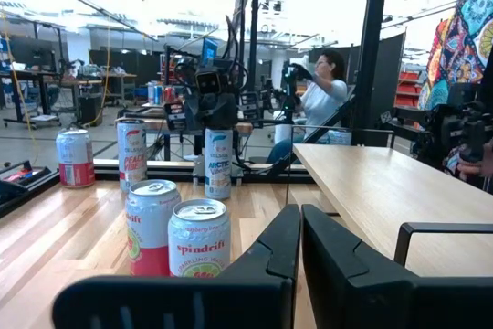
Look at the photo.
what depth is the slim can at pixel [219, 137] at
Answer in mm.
611

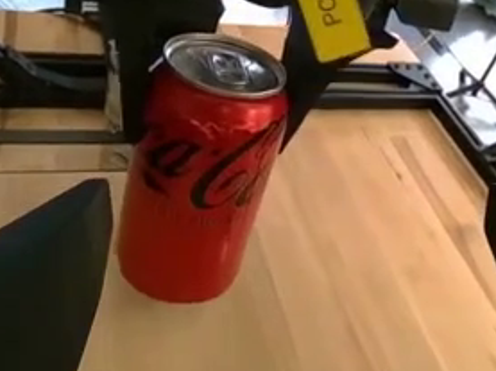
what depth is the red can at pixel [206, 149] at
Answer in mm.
236

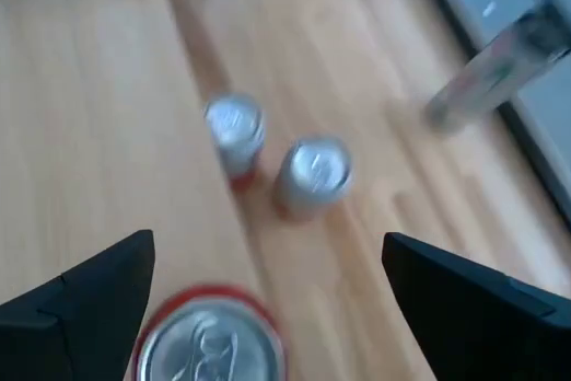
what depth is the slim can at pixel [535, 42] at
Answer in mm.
317

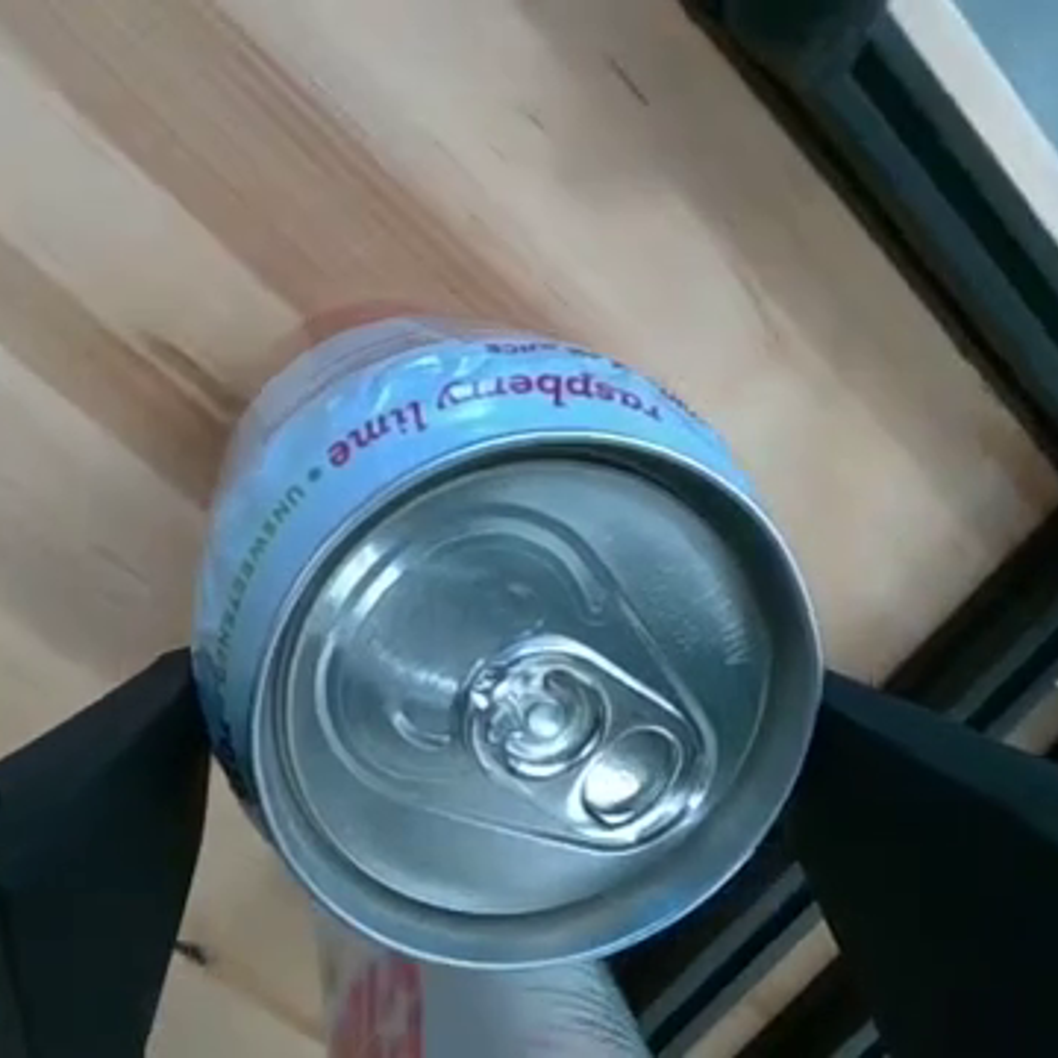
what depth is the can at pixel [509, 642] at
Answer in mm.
90

